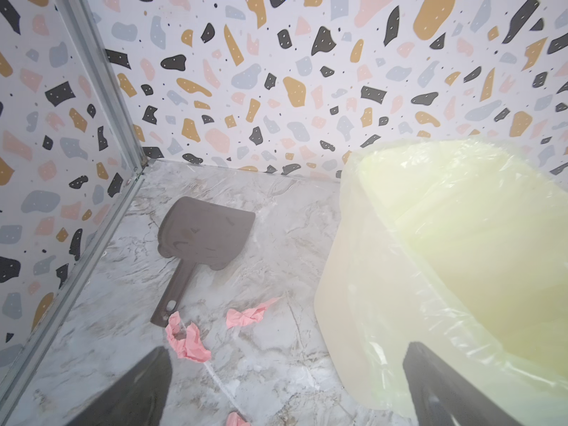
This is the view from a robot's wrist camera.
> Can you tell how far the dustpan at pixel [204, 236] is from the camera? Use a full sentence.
The distance from the camera to the dustpan at pixel [204, 236] comes out to 45.8 cm.
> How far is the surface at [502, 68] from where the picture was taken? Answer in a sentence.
The surface at [502, 68] appears at a camera distance of 46.0 cm.
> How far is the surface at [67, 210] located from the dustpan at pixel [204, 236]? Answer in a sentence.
The distance of the surface at [67, 210] from the dustpan at pixel [204, 236] is about 24.0 cm.
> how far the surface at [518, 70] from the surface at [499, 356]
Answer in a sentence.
As the crow flies, the surface at [518, 70] to the surface at [499, 356] is 57.4 cm.
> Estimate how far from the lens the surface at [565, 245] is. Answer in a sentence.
The estimated depth of the surface at [565, 245] from the camera is 22.3 cm.
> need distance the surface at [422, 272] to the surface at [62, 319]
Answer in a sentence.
The distance of the surface at [422, 272] from the surface at [62, 319] is about 47.8 cm.
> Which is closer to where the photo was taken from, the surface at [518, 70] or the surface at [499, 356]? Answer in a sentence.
Of the two, the surface at [518, 70] and the surface at [499, 356], the one nearest the camera is the surface at [499, 356].
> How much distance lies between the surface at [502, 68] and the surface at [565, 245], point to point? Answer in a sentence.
The actual distance between the surface at [502, 68] and the surface at [565, 245] is close to 39.6 cm.
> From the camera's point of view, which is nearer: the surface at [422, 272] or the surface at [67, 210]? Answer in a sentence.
Between the surface at [422, 272] and the surface at [67, 210], the lens is nearest to the surface at [422, 272].
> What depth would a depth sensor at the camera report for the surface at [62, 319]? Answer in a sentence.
The surface at [62, 319] has a depth from the camera of 35.3 cm.
